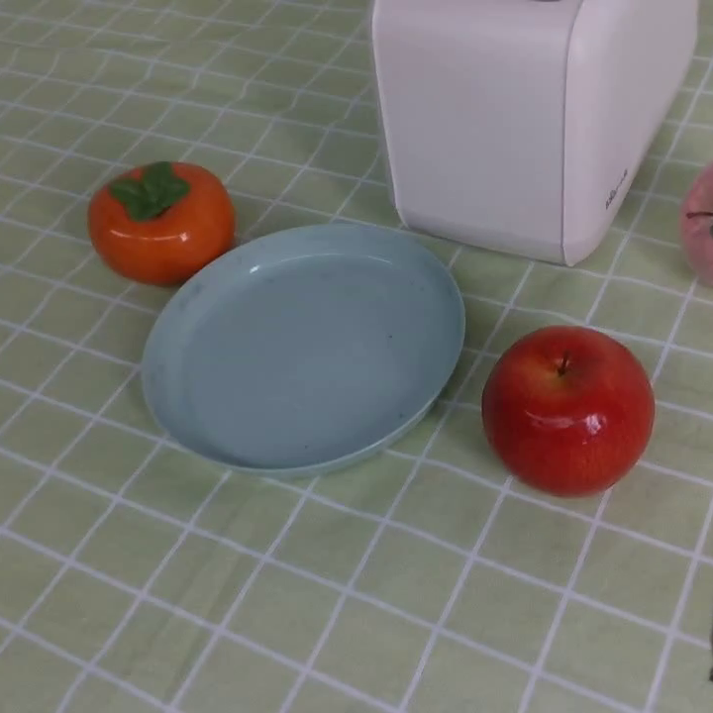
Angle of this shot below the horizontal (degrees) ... 48 deg
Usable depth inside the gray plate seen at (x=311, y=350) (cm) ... 1.6 centimetres
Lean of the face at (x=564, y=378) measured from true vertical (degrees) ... 80 deg
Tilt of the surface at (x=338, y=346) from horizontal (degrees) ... 1 deg
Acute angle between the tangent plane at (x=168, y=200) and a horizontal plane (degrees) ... 14 deg
